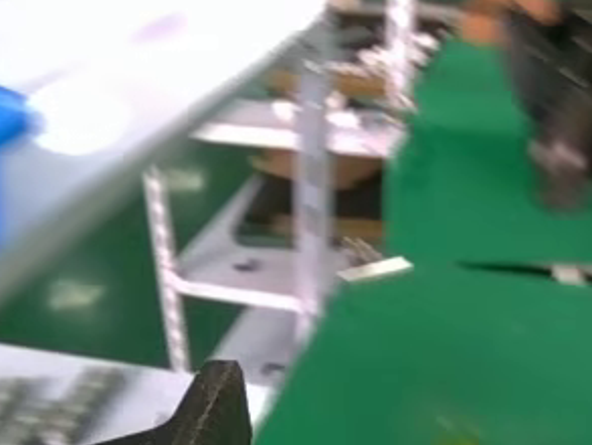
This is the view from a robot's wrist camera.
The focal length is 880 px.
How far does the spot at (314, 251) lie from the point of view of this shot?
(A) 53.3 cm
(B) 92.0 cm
(B)
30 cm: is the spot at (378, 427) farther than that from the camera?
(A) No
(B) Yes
(B)
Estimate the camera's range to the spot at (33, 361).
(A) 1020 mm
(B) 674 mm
(A)
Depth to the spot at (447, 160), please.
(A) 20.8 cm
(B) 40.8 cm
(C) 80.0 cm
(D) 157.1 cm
(D)
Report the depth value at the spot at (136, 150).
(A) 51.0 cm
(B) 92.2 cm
(A)
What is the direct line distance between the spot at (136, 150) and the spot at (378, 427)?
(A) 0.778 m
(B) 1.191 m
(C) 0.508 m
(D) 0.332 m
(D)
